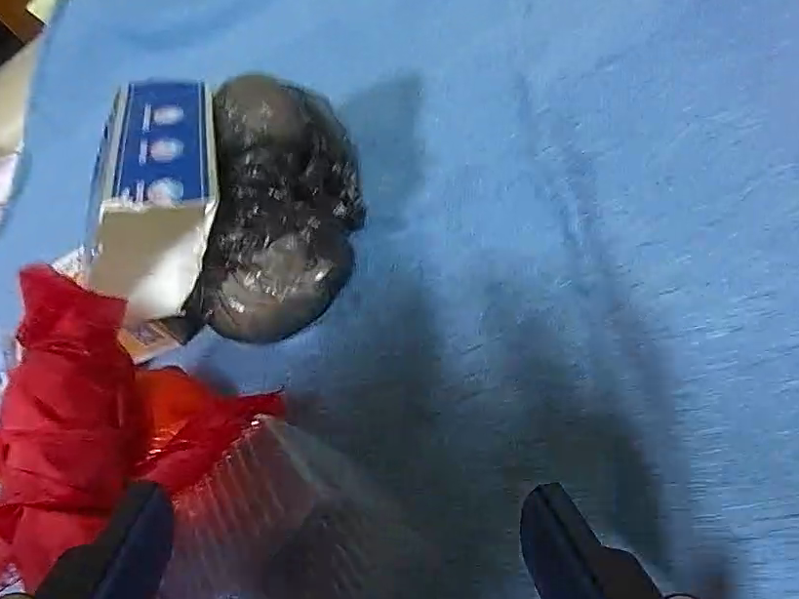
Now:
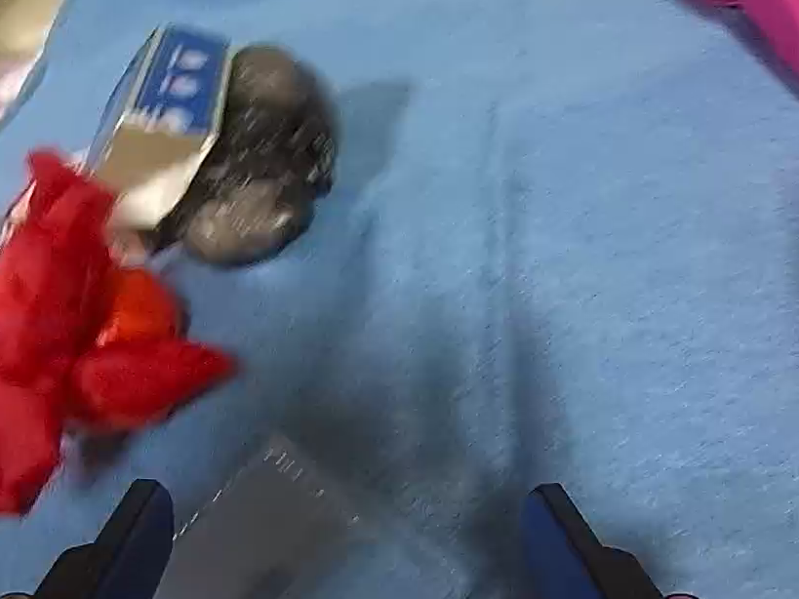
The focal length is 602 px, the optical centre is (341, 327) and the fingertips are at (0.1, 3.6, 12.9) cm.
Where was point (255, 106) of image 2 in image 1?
[253, 149]
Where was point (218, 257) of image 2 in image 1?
[258, 330]
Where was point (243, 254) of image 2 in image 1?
[287, 320]
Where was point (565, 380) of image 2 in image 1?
[700, 389]
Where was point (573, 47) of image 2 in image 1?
out of view
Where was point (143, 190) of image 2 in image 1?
[154, 276]
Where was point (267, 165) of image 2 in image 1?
[286, 213]
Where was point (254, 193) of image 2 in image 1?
[279, 249]
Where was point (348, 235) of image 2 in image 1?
[402, 269]
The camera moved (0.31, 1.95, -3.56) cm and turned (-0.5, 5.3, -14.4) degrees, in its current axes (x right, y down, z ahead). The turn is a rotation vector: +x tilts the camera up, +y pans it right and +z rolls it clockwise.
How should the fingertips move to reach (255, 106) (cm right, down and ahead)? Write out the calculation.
In image 1: (253, 149)
Lens distortion: too large to triangulate
Depth by eye ≈ 25.2 cm
Right of the camera ≈ -3.8 cm
Down from the camera ≈ -9.8 cm
From the fingertips = (right, down, depth) − fingertips = (-3.8, -9.8, 25.2) − (0.1, 3.6, 12.9) = (-3.9, -13.4, 12.3) cm
Is that point where the fingertips would close? no
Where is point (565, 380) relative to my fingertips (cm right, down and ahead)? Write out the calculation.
In image 1: (700, 389)
Lens distortion: too large to triangulate
Depth by eye ≈ 17.6 cm
Right of the camera ≈ 6.9 cm
Down from the camera ≈ 1.6 cm
From the fingertips = (right, down, depth) − fingertips = (6.9, 1.6, 17.6) − (0.1, 3.6, 12.9) = (6.8, -2.0, 4.7) cm
Is that point where the fingertips would close? no
